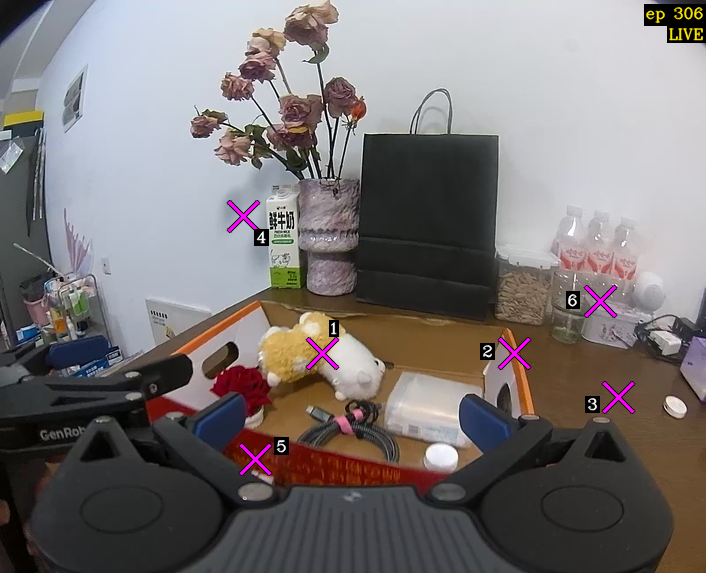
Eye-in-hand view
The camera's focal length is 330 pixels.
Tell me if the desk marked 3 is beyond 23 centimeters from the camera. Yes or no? yes
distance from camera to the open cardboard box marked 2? 30.4 centimeters
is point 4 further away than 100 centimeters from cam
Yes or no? no
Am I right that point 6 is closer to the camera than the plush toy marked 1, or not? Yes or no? no
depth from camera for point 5 22.5 centimeters
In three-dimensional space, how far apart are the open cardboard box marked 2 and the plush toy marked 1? 20.4 centimeters
